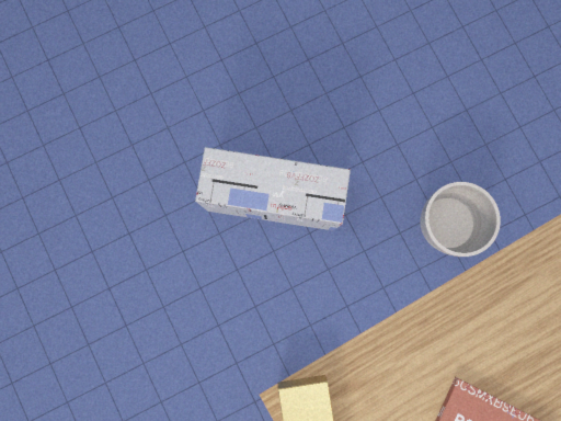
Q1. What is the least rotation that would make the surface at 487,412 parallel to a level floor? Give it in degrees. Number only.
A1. 0

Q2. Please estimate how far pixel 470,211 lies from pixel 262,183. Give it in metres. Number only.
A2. 0.19

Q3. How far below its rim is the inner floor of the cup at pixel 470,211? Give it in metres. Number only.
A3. 0.04

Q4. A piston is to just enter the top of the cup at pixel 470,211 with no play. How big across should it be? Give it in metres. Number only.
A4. 0.06

